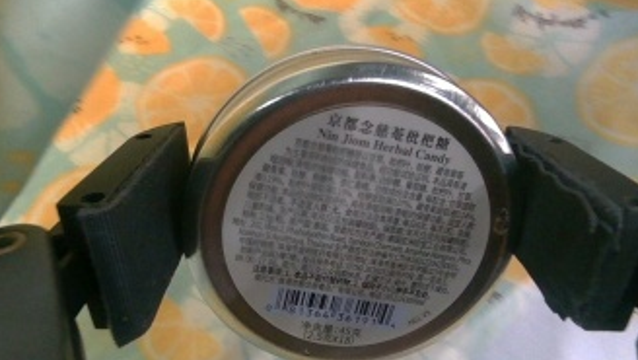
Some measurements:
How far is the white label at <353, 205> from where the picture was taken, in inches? around 4 in
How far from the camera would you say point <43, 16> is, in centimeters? around 19 cm
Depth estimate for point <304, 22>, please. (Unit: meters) around 0.21 m
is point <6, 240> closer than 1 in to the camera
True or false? false
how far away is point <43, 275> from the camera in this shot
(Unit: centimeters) around 6 cm
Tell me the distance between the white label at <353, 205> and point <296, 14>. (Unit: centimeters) around 15 cm
